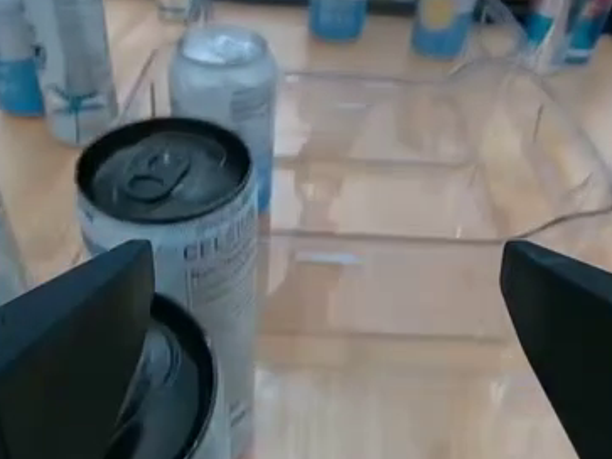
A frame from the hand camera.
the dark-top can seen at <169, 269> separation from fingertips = 66 millimetres
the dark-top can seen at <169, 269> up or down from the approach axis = down
